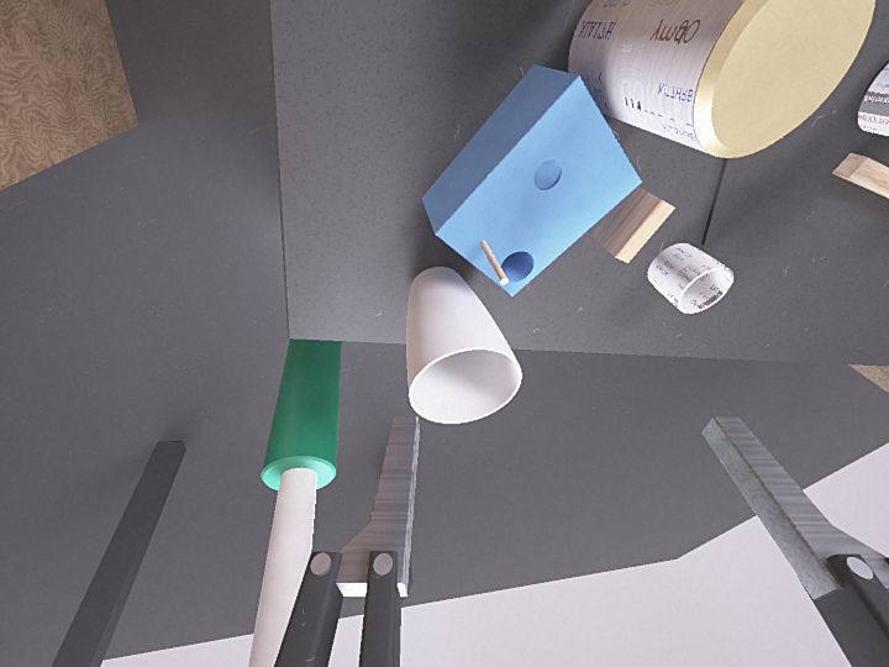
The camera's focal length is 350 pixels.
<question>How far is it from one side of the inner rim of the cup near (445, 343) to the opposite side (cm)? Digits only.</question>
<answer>7.4</answer>
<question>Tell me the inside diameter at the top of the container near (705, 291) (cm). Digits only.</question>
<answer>4.6</answer>
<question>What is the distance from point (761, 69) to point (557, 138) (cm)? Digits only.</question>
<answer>8.4</answer>
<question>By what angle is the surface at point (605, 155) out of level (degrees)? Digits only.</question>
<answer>0</answer>
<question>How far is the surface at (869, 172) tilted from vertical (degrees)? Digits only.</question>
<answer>90</answer>
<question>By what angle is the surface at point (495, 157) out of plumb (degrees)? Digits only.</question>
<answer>1</answer>
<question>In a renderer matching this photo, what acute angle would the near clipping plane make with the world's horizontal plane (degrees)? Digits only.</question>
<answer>43</answer>
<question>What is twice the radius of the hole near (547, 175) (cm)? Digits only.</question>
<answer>1.7</answer>
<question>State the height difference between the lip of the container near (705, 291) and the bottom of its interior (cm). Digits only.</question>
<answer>4.1</answer>
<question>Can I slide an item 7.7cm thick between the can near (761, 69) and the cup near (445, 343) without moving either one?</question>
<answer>Yep.</answer>
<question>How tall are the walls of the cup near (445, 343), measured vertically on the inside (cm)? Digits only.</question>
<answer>10.9</answer>
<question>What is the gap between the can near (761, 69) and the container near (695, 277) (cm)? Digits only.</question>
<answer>15.2</answer>
